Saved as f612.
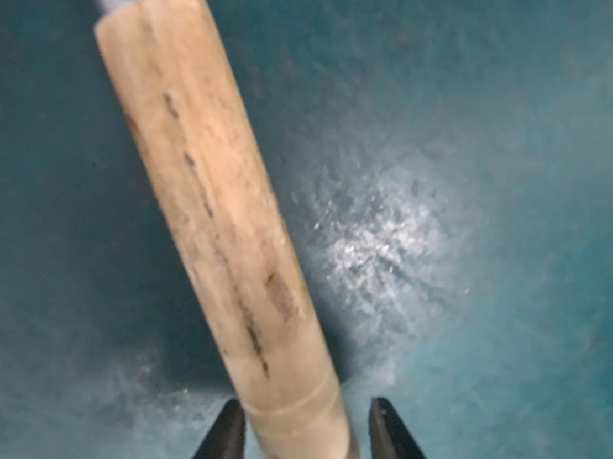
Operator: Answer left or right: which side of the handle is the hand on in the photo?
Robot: right
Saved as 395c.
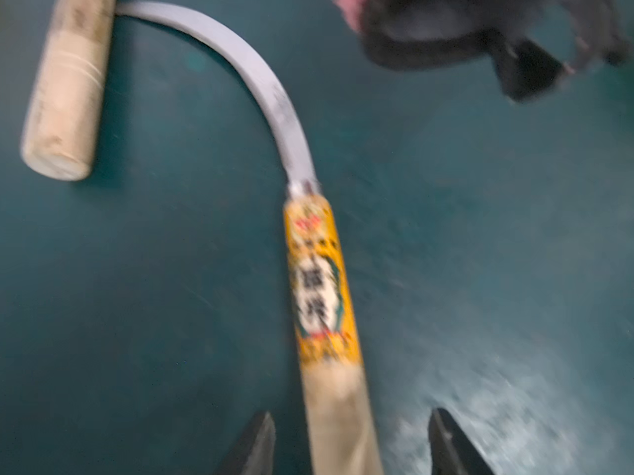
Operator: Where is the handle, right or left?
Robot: left
